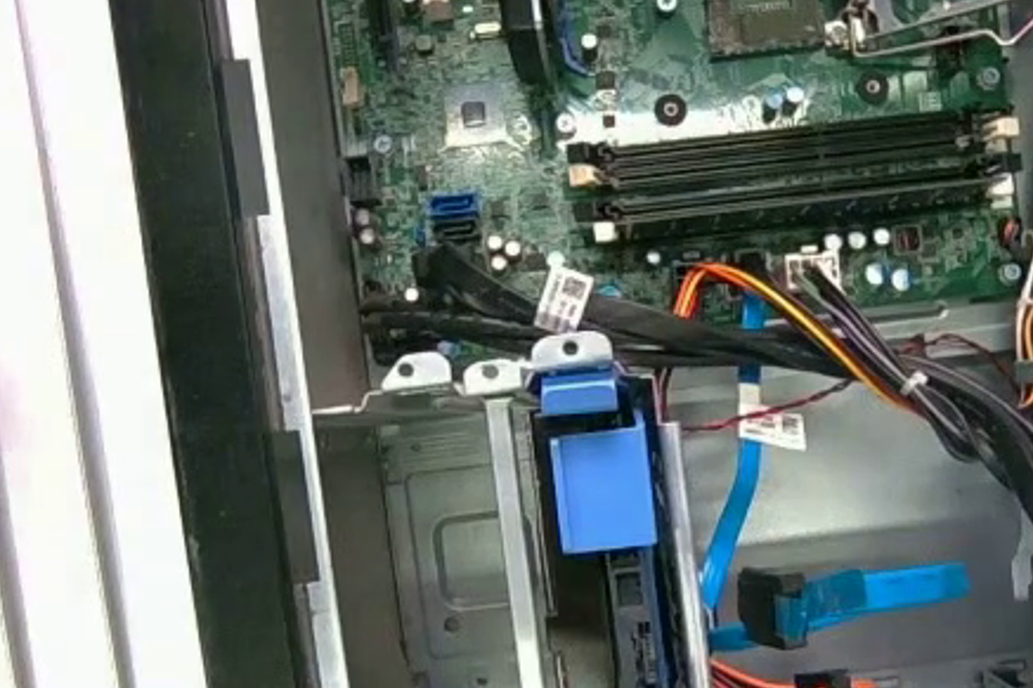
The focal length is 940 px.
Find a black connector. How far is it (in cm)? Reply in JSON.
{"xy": [835, 682], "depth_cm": 22.1}
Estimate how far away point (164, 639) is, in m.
0.363
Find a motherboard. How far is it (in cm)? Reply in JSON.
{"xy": [620, 83], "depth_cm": 34.1}
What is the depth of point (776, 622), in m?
0.246
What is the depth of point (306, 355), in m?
0.195
